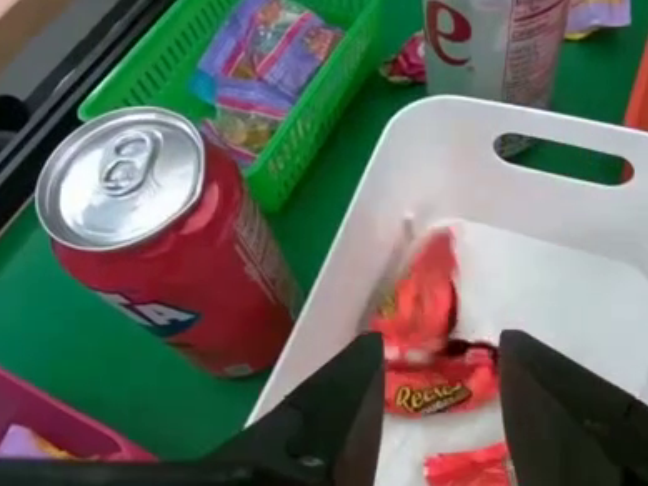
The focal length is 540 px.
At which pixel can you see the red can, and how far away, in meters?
[177, 233], 0.164 meters

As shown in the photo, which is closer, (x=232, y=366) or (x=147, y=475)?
(x=147, y=475)

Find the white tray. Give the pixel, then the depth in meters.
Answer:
(567, 225), 0.246 meters

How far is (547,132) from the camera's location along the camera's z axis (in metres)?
0.208

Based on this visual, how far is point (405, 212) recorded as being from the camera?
9.88 inches

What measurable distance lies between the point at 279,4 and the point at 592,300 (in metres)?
0.248

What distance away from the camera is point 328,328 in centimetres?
20.4

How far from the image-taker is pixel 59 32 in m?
0.445

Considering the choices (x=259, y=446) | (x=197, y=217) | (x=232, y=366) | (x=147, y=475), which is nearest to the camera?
(x=147, y=475)

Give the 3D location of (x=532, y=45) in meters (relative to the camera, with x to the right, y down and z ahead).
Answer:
(0.089, -0.084, 0.225)

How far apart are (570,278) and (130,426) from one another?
22.2 centimetres

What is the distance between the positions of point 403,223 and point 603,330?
0.104 metres

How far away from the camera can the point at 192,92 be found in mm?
340

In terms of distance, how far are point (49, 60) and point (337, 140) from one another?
0.256 meters

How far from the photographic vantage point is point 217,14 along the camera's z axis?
34.5 cm

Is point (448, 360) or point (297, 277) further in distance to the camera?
point (297, 277)

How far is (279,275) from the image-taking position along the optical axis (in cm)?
22.2

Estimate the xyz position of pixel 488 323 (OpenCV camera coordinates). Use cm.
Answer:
(7.8, 3.8, 24.7)

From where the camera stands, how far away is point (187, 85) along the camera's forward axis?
338 mm
